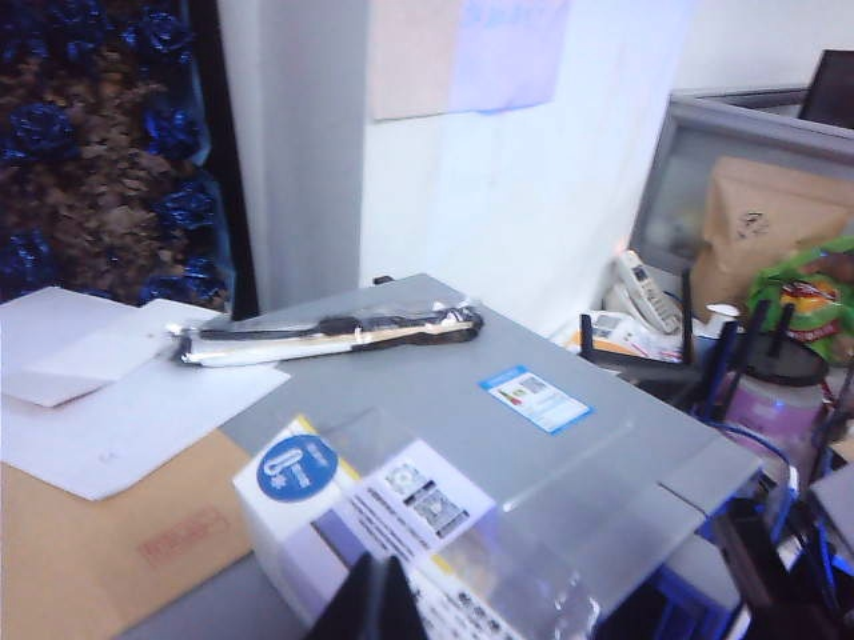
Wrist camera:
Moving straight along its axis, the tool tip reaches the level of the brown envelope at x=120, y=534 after 12.4 centimetres.
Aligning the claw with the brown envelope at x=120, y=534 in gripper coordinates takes 13.2 centimetres to the left and 13.3 centimetres down.
